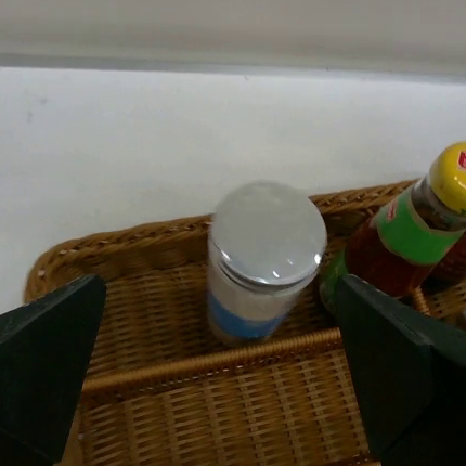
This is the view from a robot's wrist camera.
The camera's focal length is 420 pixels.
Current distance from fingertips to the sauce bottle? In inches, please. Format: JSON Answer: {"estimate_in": 4.7}
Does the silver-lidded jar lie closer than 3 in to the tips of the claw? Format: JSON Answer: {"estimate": true}
